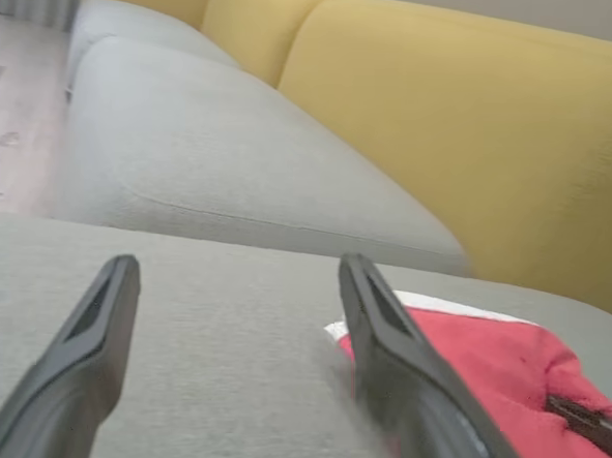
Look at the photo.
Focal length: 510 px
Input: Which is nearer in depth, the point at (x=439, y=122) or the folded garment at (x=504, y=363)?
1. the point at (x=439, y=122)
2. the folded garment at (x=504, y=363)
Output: 2
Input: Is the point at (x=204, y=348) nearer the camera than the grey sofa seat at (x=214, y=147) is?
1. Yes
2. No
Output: 1
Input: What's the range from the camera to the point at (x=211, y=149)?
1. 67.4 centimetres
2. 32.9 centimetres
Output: 1
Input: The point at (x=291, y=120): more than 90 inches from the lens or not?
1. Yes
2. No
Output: 2
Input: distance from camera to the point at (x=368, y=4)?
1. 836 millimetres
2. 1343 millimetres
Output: 2
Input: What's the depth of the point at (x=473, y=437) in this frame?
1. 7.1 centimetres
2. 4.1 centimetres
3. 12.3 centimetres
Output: 1
